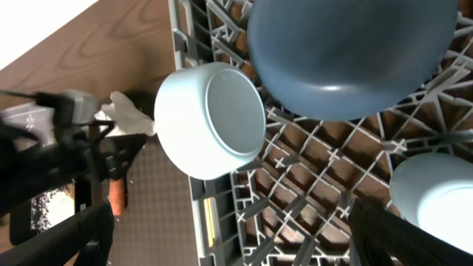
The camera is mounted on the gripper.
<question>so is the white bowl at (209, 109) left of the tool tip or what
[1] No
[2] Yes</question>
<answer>[2] Yes</answer>
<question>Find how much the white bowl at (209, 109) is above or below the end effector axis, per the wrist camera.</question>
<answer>Up 8 millimeters</answer>
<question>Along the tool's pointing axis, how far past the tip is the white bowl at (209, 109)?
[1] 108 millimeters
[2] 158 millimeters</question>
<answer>[1] 108 millimeters</answer>
